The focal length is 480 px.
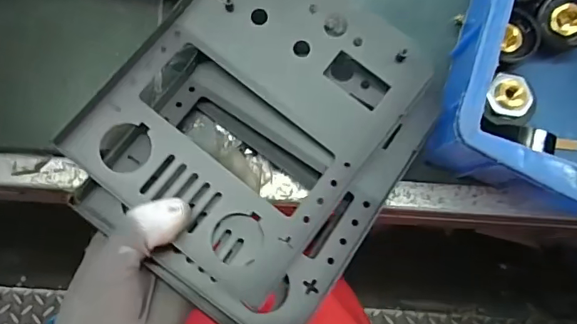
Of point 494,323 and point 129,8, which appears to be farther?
point 494,323

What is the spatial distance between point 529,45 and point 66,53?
1.030 ft

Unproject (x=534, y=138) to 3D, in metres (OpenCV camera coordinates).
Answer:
(0.146, -0.015, 0.304)

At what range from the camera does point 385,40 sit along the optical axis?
12.22 inches

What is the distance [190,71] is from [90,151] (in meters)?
0.087

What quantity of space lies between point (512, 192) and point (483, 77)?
0.111 m

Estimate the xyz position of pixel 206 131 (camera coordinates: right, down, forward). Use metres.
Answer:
(-0.057, -0.021, 0.327)

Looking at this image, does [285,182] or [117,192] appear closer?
[117,192]

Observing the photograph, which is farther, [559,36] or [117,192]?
[559,36]

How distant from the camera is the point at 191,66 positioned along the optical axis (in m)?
0.317

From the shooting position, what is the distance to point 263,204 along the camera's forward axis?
0.285 m

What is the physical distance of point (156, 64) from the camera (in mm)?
293

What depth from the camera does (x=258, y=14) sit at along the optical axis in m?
0.302

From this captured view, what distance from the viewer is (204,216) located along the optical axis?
0.924 ft

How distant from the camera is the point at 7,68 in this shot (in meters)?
0.322

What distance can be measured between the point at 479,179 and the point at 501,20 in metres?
0.116

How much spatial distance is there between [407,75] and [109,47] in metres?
0.206

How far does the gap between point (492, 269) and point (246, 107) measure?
916 millimetres

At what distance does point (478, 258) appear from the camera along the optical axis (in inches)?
41.66

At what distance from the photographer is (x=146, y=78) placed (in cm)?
29.0

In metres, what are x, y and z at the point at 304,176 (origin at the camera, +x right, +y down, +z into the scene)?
(0.009, 0.009, 0.315)

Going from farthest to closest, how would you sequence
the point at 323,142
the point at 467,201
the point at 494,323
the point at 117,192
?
the point at 494,323, the point at 467,201, the point at 323,142, the point at 117,192

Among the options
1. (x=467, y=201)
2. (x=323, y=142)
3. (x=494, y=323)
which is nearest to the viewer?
(x=323, y=142)
